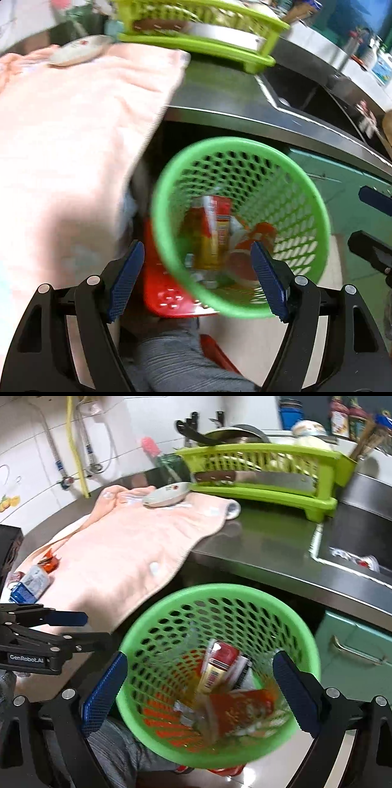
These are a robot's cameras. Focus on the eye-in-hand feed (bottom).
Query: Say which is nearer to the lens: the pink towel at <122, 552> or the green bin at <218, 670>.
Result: green bin
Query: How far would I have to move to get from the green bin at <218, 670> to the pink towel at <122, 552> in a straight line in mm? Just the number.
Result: 311
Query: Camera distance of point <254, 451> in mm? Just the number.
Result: 338
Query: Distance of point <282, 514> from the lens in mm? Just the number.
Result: 427
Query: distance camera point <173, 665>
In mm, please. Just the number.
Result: 357
